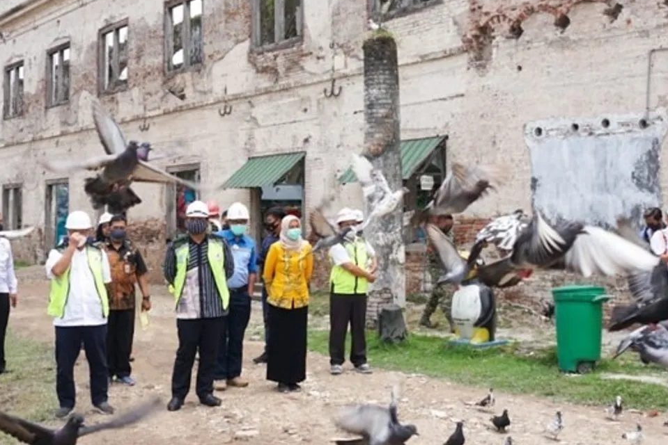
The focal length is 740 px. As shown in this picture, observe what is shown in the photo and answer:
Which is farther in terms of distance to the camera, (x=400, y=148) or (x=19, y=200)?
(x=19, y=200)

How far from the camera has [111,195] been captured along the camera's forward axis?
17.6ft

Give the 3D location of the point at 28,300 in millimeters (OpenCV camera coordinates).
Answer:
(-7149, 1837, 17445)

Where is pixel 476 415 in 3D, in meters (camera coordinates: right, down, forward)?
(1.30, 1.77, 6.82)

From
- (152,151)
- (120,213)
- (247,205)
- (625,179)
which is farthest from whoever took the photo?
(247,205)

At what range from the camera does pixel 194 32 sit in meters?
19.5

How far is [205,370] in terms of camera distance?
7.20 metres

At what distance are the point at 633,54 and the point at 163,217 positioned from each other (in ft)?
41.9

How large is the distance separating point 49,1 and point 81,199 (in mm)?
6733

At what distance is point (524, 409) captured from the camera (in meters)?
7.03

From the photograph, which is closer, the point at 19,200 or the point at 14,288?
the point at 14,288

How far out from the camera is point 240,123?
18.0m

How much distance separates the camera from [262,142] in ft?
57.3

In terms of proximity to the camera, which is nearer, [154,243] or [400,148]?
[400,148]

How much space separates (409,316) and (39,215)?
16.4 m

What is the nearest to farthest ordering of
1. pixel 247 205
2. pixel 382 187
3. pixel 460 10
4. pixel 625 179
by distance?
pixel 382 187, pixel 625 179, pixel 460 10, pixel 247 205

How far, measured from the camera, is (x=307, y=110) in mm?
16392

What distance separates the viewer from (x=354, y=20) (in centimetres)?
1548

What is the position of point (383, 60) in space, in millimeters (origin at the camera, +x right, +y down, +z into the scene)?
(718, -2352, 10836)

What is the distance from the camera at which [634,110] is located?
38.0ft

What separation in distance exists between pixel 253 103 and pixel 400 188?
7.53 meters

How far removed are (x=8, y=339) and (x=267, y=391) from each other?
6.00 meters

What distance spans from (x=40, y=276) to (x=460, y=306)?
16077 mm
